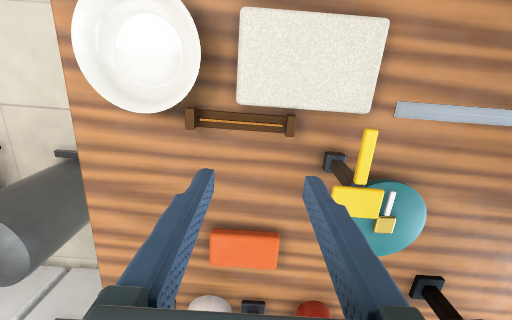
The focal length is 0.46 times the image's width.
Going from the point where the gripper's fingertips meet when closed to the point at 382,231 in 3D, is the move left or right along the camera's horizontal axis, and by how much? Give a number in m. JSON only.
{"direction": "right", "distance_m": 0.226}

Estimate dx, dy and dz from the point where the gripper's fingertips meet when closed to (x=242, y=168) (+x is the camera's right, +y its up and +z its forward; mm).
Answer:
(-27, 0, 288)

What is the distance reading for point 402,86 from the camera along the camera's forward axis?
404 mm

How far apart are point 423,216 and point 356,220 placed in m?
0.120

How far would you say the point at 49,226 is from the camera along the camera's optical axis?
39.94 inches

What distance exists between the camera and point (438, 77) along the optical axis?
1.309 ft

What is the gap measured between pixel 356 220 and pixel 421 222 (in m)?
0.119

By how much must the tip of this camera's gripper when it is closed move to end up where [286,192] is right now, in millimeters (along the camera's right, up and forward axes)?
(57, -47, 304)

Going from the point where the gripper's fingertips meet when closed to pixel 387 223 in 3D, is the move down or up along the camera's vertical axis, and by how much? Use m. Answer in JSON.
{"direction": "down", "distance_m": 0.097}

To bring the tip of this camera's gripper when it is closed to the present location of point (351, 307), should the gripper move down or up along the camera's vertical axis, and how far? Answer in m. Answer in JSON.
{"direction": "down", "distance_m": 0.033}

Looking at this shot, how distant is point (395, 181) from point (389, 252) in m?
0.146

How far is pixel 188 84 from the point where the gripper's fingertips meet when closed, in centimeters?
26.7

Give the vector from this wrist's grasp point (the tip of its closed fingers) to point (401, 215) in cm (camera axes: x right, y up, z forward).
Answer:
(26.1, -8.4, 27.3)

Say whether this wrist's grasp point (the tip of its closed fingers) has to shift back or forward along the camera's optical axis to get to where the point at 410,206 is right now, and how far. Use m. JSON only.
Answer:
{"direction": "forward", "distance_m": 0.267}

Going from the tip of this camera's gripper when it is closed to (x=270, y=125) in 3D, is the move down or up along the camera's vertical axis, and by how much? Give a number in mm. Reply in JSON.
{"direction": "up", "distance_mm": 74}

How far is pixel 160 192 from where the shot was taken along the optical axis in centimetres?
47.4

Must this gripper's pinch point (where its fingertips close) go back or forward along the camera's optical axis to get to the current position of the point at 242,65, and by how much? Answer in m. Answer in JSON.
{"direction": "forward", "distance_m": 0.205}

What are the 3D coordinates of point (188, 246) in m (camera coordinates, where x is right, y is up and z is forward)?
(-0.028, -0.036, 0.103)

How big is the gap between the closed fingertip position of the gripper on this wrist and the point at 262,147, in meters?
0.277

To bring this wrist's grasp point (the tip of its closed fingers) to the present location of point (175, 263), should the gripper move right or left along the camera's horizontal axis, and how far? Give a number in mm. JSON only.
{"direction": "left", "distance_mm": 31}
